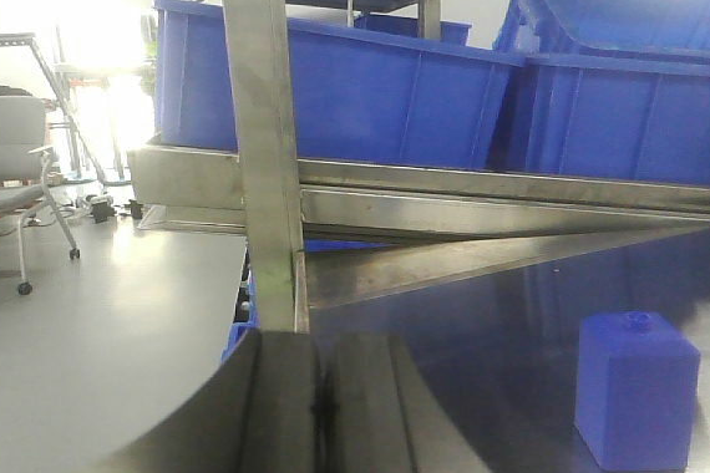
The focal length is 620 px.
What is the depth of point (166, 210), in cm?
74.5
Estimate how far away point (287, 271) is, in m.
0.681
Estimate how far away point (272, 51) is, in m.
0.626
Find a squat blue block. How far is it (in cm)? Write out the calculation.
Location: (635, 387)
Edges: (632, 471), (642, 312)
Size in the image = sqrt((642 - 632)^2 + (471 - 312)^2) = 159 px
Physical size: about 8.0 cm
Depth = focal length * physical size / size in the image = 620 * 8.0 / 159 = 31.2 cm
